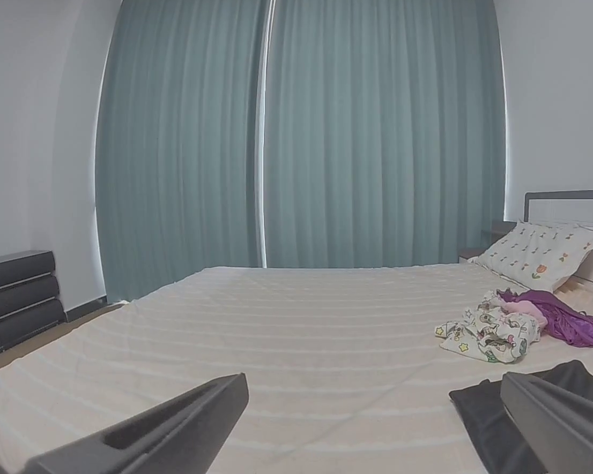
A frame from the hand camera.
please estimate depth for point (483,367)
I need it in centimeters. A rough figure will do. Write numbers in words.
Answer: forty-nine centimetres
please estimate depth for point (376,46)
I need it in centimeters. A rough figure will do. Write numbers in words.
Answer: one hundred seventy-one centimetres
please estimate depth for point (445,236)
I need it in centimeters. A rough figure will do. Write numbers in words.
Answer: one hundred seventy-nine centimetres
please estimate depth for point (364,245)
I need it in centimeters. A rough figure will do. Write numbers in words.
Answer: one hundred eighty-nine centimetres
please estimate depth for point (180,93)
I need it in centimeters. A rough figure will do. Write numbers in words.
Answer: two hundred two centimetres
